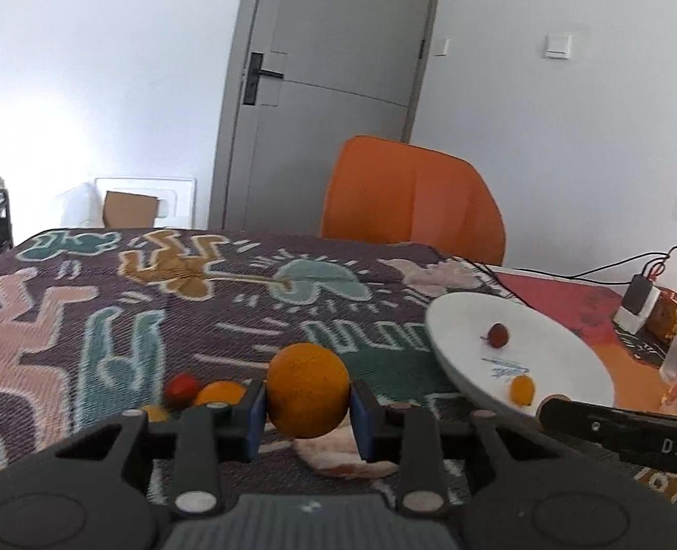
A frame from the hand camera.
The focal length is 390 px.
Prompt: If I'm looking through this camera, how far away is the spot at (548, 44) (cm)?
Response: The camera is 94.3 centimetres from the spot at (548, 44).

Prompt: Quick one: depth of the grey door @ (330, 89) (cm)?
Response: Estimated at 156.9 centimetres.

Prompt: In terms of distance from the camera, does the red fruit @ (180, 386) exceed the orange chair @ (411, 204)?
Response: No

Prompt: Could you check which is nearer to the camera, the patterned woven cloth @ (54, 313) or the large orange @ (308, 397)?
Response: the large orange

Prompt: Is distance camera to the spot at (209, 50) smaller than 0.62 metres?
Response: No

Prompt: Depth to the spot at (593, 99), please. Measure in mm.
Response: Estimated at 824 millimetres.

